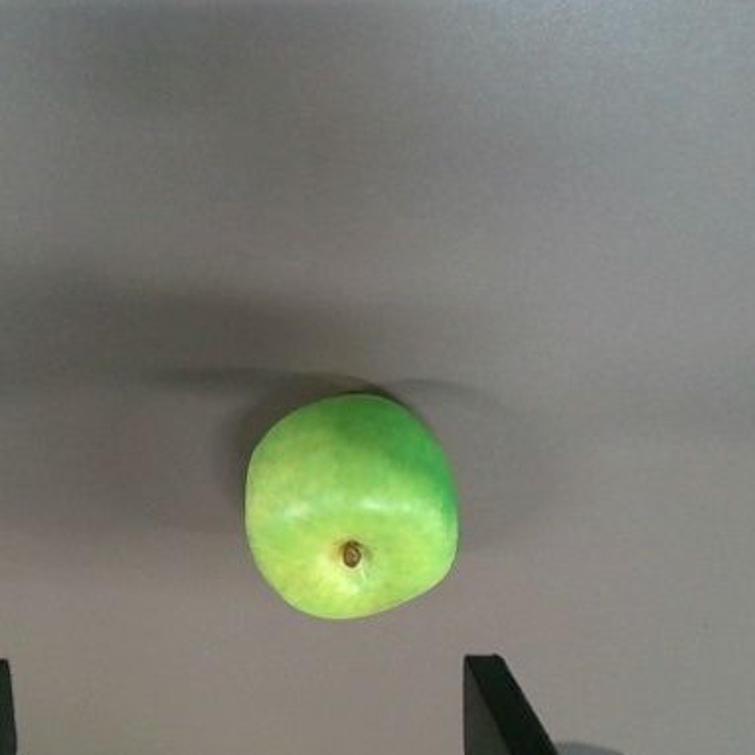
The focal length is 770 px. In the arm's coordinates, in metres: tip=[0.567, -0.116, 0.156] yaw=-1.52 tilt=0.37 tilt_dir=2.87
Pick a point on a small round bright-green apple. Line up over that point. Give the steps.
Small round bright-green apple: at (348, 483)
Going straight down, the gripper lands at: (305, 362)
Error right in the picture ~ 0.019 m
Error up in the picture ~ -0.017 m
Picture right, in the arm's axes = (cos(yaw), sin(yaw)) = (cos(-1.52), sin(-1.52)) = (0.051, -0.999)
Picture up, in the arm's axes = (-sin(yaw), cos(yaw)) = (0.999, 0.051)
Move = error right * picture right + error up * picture up = 0.019 * (0.051, -0.999) + (-0.017) * (0.999, 0.051) = (-0.016, -0.020) m
Goal = tip + move = (0.567, -0.116) + (-0.016, -0.020) = (0.551, -0.136) m
Distance to move = sqrt((-0.016)**2 + (-0.020)**2) = 0.026 m
Lined up to begin with (within 0.02 m)? 0.026 >= 0.02, so no
